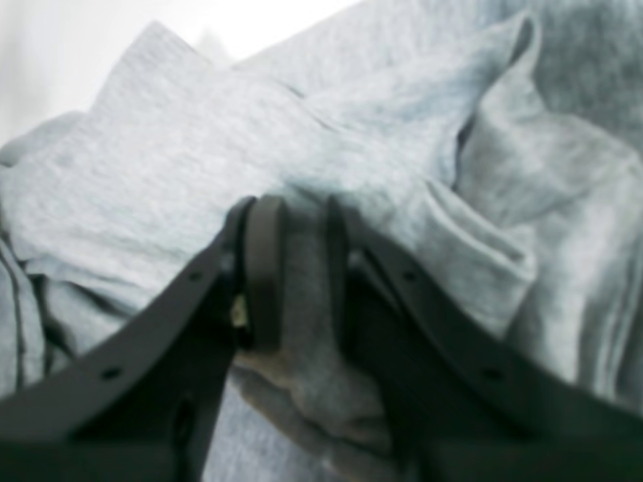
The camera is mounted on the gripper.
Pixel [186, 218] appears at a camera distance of 13.2 cm.
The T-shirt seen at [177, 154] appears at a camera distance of 13.4 cm.
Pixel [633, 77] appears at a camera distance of 9.2 cm.
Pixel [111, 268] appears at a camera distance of 13.7 cm.
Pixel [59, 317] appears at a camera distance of 15.1 cm.
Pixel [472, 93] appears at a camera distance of 10.9 cm.
